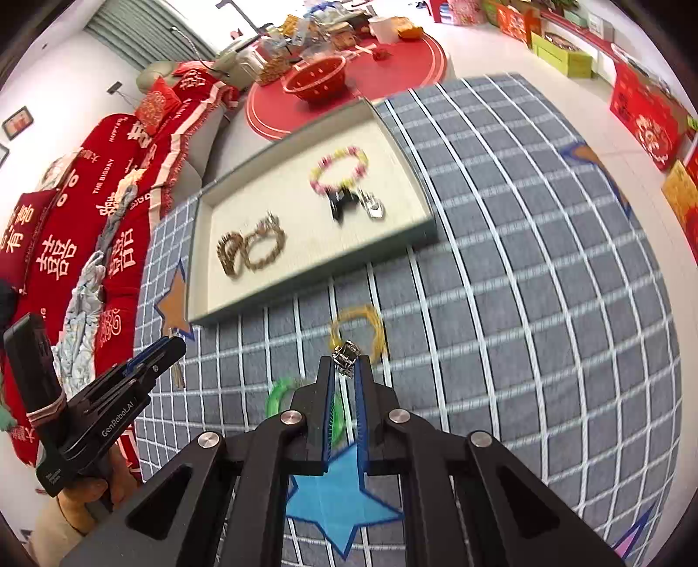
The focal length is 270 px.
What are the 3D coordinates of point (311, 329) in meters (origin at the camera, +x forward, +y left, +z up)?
(0.246, 0.028, -0.029)

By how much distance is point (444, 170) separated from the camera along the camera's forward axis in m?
0.23

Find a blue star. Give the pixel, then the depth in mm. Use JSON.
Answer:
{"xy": [340, 493], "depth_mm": 191}

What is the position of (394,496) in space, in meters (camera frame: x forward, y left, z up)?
(0.173, -0.043, -0.163)

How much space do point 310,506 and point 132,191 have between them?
4.733 ft

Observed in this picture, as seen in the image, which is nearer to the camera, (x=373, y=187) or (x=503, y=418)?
(x=503, y=418)

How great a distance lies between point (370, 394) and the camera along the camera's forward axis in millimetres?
88

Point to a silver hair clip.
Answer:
[346, 351]

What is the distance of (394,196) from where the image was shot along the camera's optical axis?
248mm

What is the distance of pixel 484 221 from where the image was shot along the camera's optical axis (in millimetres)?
205

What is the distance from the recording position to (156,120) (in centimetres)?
130.0

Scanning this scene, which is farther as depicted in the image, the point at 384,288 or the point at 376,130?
the point at 376,130

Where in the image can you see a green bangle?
(278, 394)

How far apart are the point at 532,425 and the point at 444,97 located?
0.38 m

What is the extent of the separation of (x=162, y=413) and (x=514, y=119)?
24.59 inches

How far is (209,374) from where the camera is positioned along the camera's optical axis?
0.947 ft

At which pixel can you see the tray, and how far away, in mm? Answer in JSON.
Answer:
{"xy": [313, 274], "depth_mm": 238}

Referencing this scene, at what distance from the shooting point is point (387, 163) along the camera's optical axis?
0.26 metres

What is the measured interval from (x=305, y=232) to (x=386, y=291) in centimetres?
11.2

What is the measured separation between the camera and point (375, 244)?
0.21 m

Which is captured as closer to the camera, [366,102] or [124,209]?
[366,102]
